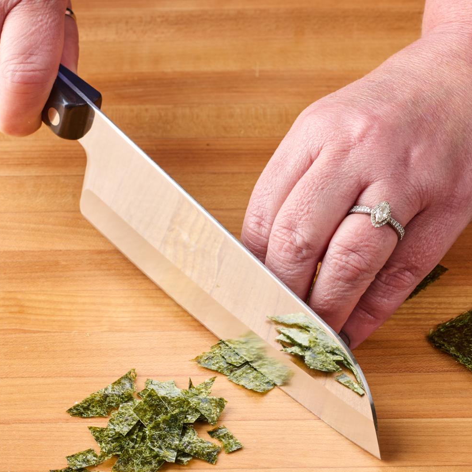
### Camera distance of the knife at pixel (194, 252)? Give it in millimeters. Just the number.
496

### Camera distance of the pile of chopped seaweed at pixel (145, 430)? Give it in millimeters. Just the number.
467

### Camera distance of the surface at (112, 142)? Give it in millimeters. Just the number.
509

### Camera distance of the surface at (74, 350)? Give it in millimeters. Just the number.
496

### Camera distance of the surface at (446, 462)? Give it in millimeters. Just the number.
464

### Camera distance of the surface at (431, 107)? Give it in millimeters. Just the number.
498

